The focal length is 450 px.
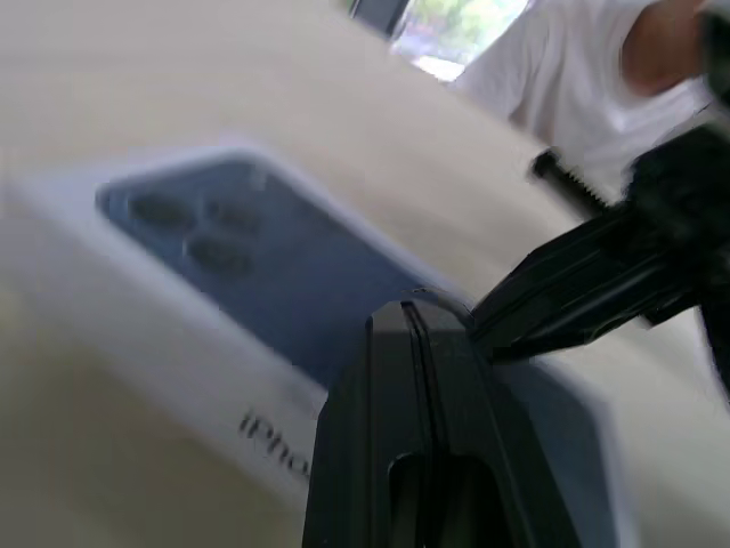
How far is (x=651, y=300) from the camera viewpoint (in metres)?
0.128

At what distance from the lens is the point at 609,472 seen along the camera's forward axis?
0.141 m

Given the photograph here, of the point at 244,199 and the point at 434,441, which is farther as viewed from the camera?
the point at 244,199

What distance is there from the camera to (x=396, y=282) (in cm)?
14.6

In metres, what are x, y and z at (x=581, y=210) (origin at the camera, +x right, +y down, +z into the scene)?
(0.080, -0.024, 0.165)

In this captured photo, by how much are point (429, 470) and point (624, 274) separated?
0.314ft

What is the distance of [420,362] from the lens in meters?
0.070

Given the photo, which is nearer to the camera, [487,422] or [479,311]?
[487,422]

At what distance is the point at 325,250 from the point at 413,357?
81 millimetres

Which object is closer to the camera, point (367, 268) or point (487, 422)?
point (487, 422)

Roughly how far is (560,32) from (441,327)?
0.860 meters

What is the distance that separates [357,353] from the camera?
7.6cm

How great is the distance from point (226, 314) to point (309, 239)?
50mm

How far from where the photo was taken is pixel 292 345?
0.342 feet

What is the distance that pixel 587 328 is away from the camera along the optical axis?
12.4 cm

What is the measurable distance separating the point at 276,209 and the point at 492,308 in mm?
77

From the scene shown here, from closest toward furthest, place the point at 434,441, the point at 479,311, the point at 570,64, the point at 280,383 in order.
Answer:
1. the point at 434,441
2. the point at 280,383
3. the point at 479,311
4. the point at 570,64

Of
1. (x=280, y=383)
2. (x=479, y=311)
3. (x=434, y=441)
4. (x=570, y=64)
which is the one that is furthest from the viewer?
(x=570, y=64)

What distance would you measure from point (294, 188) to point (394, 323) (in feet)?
0.335

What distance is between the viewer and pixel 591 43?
747 mm

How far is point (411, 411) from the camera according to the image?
6.3 centimetres

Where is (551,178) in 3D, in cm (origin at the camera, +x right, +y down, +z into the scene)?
(7.5, -3.9, 18.0)

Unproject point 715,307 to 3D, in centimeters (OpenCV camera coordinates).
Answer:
(10.6, 0.9, 13.4)
